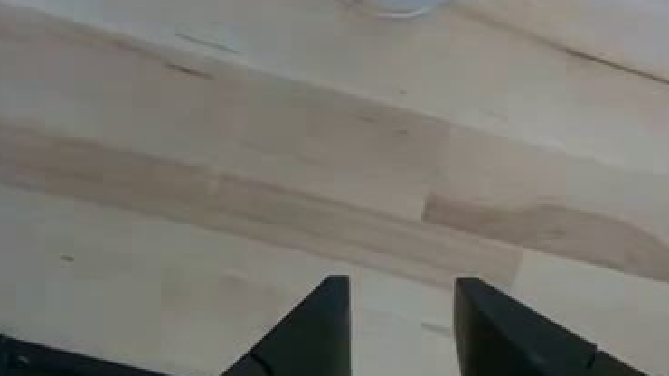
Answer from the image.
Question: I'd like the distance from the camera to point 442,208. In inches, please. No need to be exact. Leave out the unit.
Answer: 10

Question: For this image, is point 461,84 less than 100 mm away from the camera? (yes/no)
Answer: No

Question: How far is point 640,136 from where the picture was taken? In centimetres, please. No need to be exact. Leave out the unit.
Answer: 24

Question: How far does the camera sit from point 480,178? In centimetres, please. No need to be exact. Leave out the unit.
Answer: 24

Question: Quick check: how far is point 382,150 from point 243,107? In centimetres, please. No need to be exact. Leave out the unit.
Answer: 6

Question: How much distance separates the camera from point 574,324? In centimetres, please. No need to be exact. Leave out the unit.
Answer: 26

